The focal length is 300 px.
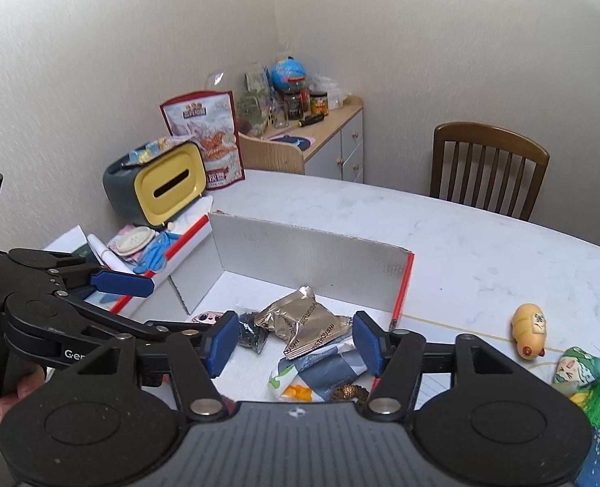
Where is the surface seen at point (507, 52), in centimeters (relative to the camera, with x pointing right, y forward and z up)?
(73.1, 72.0, 66.9)

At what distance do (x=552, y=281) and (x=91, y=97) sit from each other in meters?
0.95

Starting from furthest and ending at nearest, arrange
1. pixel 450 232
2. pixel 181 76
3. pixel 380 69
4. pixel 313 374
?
1. pixel 380 69
2. pixel 181 76
3. pixel 450 232
4. pixel 313 374

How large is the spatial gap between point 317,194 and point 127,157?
412 millimetres

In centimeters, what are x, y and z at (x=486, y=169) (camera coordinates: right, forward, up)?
(70.2, 96.7, 27.7)

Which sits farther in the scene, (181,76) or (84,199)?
(181,76)

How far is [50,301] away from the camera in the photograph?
115 mm

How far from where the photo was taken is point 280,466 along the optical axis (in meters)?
0.04

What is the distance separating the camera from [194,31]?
0.67 m

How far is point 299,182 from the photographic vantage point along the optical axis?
677 mm

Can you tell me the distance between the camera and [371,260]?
33.9 centimetres

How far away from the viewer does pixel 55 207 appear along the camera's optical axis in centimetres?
47.4

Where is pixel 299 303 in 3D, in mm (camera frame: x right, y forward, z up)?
(0, 362, -72)

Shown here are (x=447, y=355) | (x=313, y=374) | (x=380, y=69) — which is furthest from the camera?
(x=380, y=69)

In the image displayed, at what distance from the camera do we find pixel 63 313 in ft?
0.36

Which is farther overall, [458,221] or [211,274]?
[458,221]

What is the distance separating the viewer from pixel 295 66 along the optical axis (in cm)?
102.8

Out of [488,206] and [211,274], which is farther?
[488,206]

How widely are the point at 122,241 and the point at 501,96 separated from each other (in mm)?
1245

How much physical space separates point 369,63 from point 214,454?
122.4cm

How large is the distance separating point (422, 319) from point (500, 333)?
11.5 centimetres

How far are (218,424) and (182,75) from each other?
2.856 feet

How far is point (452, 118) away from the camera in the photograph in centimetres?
98.3
